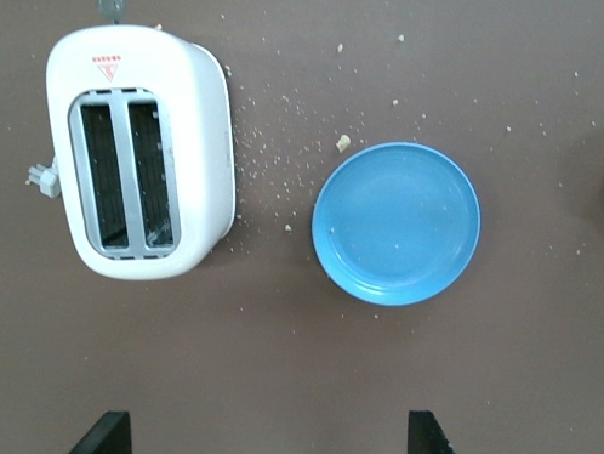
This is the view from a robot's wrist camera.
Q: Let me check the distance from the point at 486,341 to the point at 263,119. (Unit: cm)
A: About 40.6 cm, straight-line.
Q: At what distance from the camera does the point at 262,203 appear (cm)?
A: About 58.0 cm from the camera.
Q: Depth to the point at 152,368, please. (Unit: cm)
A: It's roughly 64.0 cm from the lens.
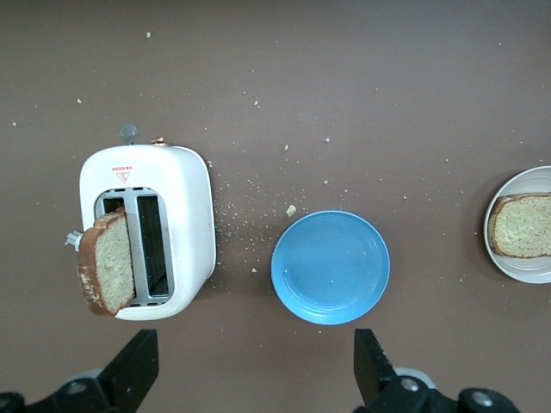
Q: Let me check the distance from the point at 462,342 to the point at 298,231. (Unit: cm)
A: About 36.6 cm, straight-line.
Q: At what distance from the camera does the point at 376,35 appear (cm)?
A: About 52.5 cm from the camera.
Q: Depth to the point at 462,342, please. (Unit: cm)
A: It's roughly 59.9 cm from the lens.
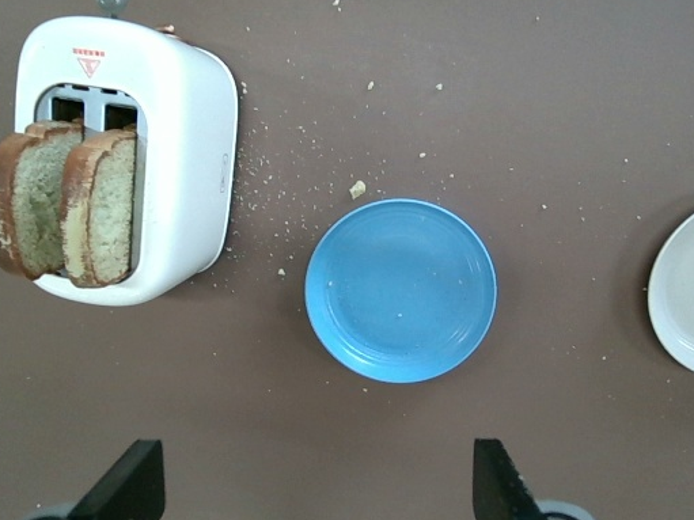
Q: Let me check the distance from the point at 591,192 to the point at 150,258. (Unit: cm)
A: About 42.8 cm, straight-line.
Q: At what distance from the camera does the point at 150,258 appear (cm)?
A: About 41.4 cm from the camera.
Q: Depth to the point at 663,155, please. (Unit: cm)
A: It's roughly 52.0 cm from the lens.
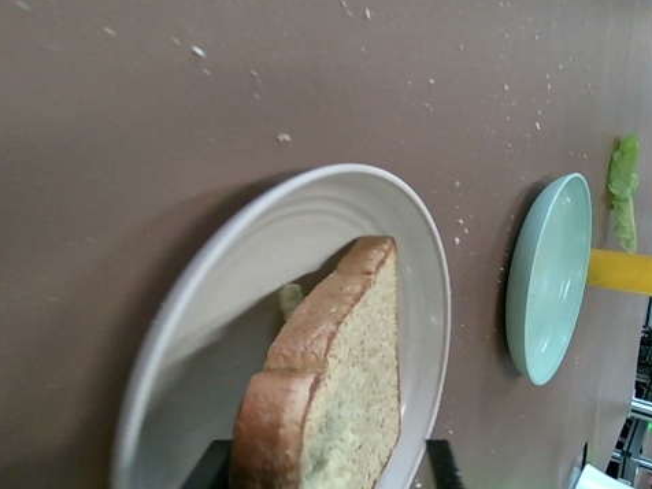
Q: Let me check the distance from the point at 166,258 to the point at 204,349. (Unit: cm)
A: About 3.6 cm, straight-line.
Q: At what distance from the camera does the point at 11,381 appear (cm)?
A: About 14.8 cm from the camera.
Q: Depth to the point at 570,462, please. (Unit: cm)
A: It's roughly 81.7 cm from the lens.
